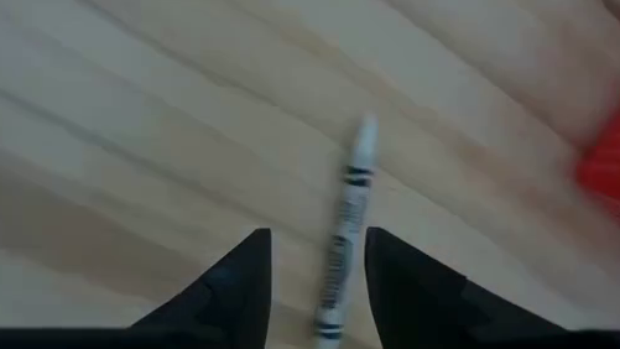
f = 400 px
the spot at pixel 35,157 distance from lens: 12.2 cm
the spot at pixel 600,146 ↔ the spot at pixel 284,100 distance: 13.3 cm
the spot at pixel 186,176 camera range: 13.6 cm
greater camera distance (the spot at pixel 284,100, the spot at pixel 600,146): the spot at pixel 600,146
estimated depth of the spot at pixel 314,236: 15.2 cm
